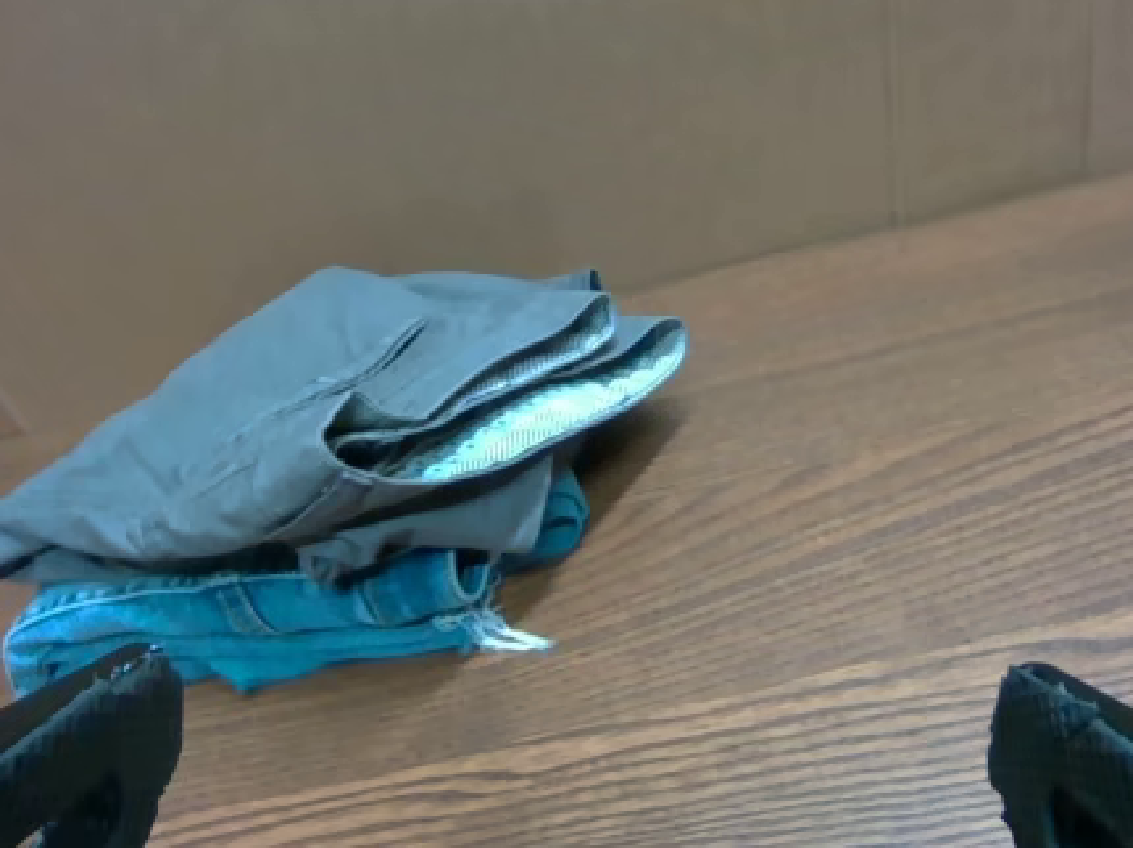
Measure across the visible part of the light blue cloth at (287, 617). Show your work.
True size ≈ 23.8 cm
Endpoints: (11, 680), (566, 554)
Apparent size = √((566 − 11)² + (680 − 554)²) = 569 px
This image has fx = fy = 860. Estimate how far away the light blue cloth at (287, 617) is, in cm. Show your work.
Depth = focal length × true size ÷ apparent size = 860 × 23.8 ÷ 569 = 36.0 cm
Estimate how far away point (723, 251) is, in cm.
61.6
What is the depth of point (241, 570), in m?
0.329
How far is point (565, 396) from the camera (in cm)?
37.5
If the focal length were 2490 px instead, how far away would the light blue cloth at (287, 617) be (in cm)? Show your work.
Depth = focal length × true size ÷ apparent size = 2490 × 23.8 ÷ 569 = 104.2 cm
